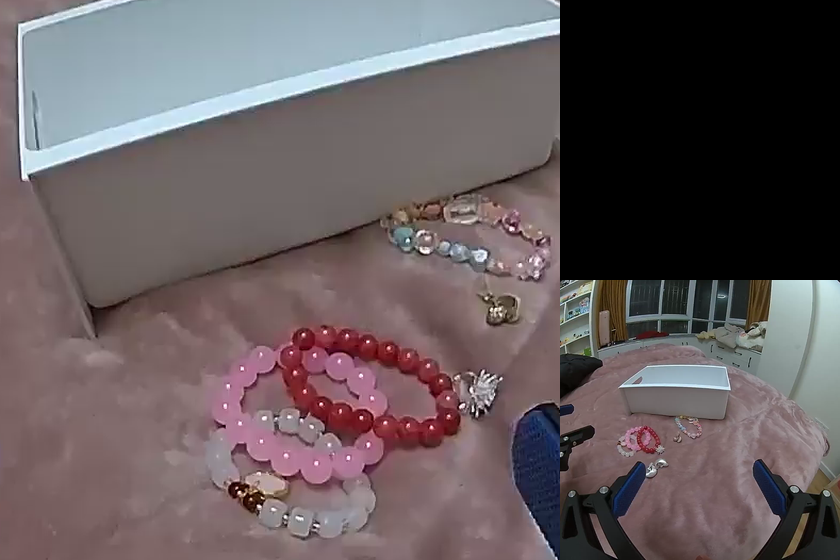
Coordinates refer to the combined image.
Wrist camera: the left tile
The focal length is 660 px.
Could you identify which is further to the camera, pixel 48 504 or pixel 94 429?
pixel 94 429

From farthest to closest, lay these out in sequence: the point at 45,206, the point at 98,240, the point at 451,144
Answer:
the point at 451,144
the point at 98,240
the point at 45,206

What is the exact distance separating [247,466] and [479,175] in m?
0.208

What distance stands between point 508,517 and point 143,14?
0.343 metres

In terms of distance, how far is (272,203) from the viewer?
311mm

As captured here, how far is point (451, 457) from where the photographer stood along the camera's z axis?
0.808 ft

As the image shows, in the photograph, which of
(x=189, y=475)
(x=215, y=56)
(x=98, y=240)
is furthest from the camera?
(x=215, y=56)

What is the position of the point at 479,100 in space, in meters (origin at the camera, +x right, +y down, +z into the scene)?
(0.102, -0.089, 0.312)

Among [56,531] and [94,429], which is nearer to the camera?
[56,531]

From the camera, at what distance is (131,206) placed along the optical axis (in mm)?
283

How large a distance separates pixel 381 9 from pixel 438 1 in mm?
42

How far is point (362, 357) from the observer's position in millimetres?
286

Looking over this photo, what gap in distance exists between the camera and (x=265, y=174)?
0.296m

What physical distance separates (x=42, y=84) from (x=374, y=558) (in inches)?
13.05

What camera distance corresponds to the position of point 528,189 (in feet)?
1.149

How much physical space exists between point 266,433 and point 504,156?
8.14 inches

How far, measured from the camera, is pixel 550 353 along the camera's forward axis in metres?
0.269

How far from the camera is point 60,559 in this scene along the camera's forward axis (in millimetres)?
212

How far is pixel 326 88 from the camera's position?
0.267 m

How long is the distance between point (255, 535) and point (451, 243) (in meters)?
0.173

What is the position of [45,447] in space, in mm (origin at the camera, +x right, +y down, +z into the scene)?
(-95, 70, 250)

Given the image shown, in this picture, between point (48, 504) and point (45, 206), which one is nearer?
point (48, 504)

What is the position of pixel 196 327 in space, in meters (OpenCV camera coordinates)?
(-0.038, 0.022, 0.299)
